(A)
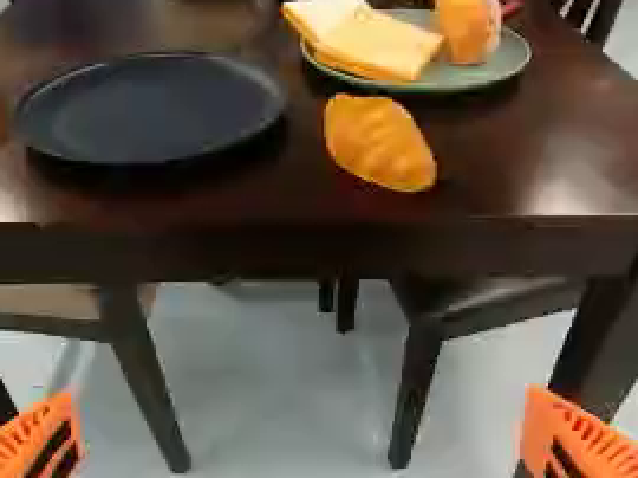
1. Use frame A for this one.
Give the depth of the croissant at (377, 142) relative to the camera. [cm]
~43.3 centimetres
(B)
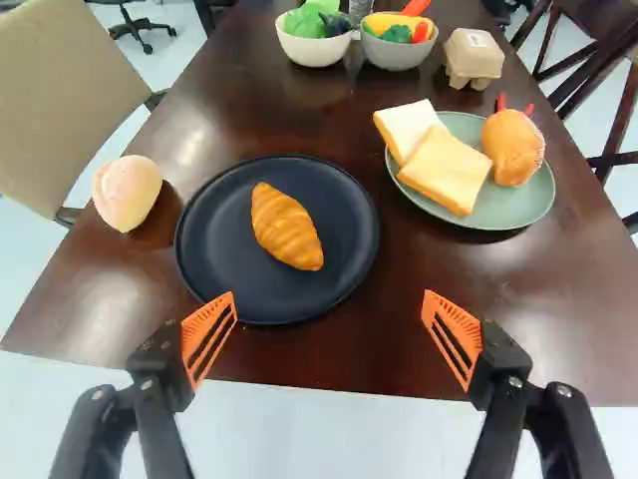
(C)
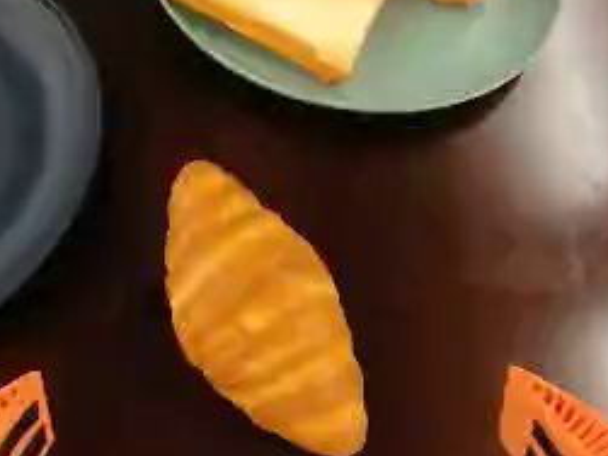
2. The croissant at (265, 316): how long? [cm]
~11.9 centimetres
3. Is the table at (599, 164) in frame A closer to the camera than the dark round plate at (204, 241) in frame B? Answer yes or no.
no
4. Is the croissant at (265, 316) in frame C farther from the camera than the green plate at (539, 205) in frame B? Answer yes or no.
no
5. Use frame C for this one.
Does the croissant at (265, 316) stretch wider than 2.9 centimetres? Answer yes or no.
yes
